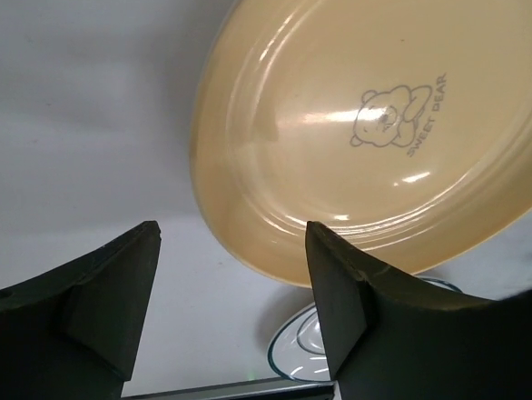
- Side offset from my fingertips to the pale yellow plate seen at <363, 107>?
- 6 centimetres right
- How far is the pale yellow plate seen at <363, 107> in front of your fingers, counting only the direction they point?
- 5 centimetres
